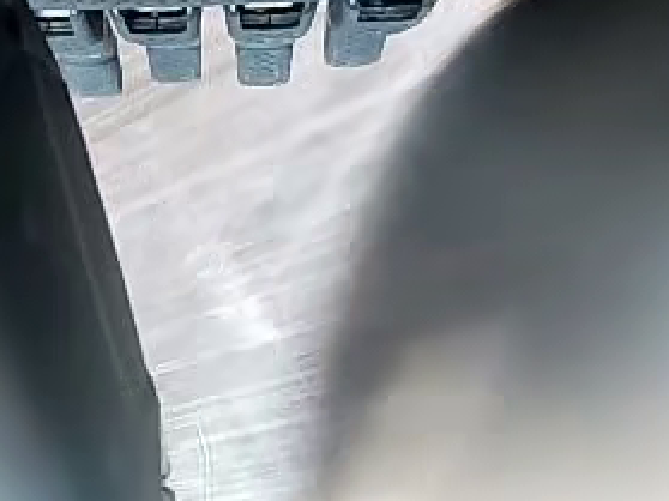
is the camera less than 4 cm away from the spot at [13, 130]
No
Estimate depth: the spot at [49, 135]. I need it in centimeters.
About 6.6 cm
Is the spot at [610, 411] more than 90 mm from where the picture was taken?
Yes
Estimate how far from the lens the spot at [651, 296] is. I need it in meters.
About 0.179 m
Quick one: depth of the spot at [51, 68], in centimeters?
About 7.0 cm
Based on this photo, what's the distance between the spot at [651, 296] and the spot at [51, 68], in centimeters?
About 15.0 cm
